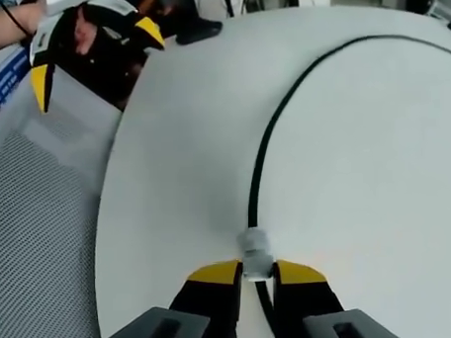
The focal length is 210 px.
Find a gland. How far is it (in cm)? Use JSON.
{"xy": [255, 252], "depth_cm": 10.9}
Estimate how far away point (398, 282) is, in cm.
10.0
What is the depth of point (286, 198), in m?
0.154
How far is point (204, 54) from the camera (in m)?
0.315
